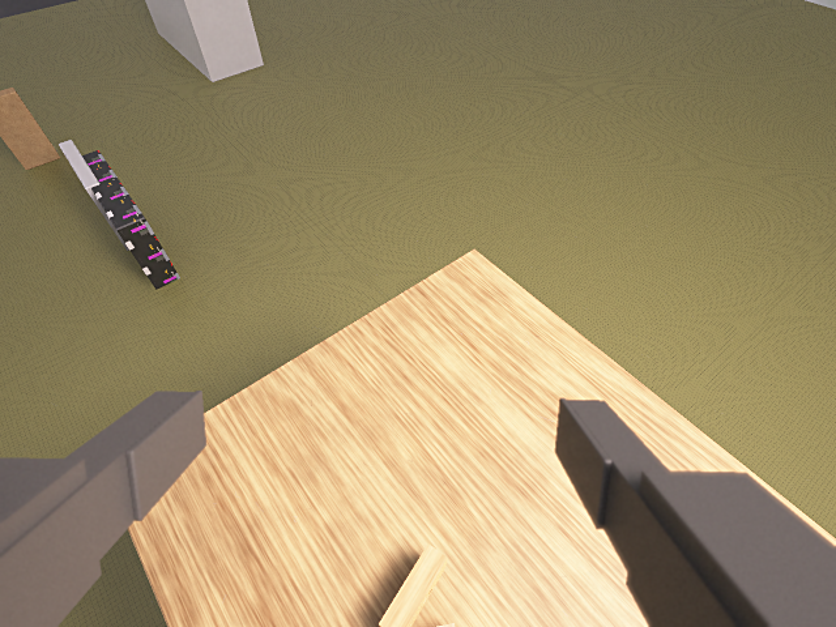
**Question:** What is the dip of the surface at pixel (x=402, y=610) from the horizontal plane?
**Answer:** 0 deg.

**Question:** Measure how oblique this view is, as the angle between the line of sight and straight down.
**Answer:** 38 deg.

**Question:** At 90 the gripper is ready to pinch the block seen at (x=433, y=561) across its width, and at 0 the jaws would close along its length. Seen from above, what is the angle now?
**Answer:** 57 deg.

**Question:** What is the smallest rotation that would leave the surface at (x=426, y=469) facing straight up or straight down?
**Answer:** 0 deg.

